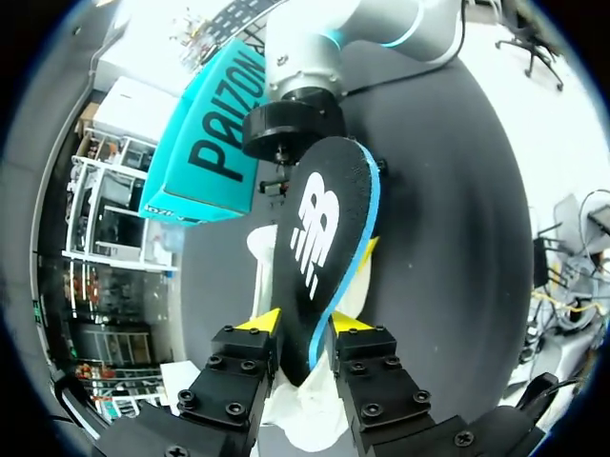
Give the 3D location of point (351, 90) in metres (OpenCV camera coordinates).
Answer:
(0.072, -0.227, 0.256)

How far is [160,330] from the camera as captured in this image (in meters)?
2.786

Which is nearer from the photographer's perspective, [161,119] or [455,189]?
[455,189]

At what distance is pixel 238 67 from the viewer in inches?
11.53

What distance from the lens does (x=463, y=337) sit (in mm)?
132

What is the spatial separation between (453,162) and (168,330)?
388.0cm

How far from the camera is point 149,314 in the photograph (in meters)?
2.859

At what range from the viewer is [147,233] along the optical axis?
208.8cm

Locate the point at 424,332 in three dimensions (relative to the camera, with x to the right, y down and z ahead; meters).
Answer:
(0.119, 0.099, 0.158)

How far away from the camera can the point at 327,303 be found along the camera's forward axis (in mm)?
87

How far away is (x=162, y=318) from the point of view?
2.719 m

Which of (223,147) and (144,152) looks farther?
(144,152)

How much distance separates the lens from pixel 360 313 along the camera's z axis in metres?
0.202

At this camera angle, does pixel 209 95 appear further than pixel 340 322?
Yes

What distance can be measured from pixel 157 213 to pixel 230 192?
0.181m

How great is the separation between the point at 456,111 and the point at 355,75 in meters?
0.183

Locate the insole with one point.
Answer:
(324, 239)

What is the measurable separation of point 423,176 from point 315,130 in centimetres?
12.9
